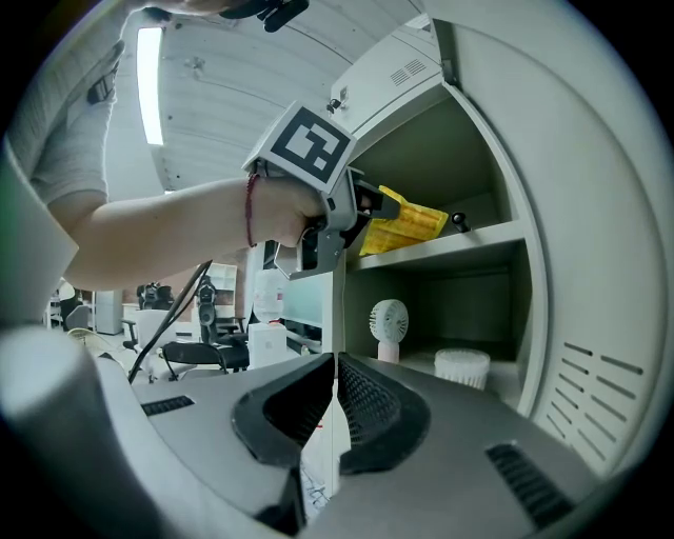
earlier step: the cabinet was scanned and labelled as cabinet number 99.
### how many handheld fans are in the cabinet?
there's one handheld fan in the cabinet.

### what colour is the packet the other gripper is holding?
the packet is yellow.

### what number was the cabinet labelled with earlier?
it was labelled as cabinet number 99.

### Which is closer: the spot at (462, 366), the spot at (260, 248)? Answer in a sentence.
Between the spot at (462, 366) and the spot at (260, 248), the one that comes first in depth is the spot at (462, 366).

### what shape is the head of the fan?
it's round

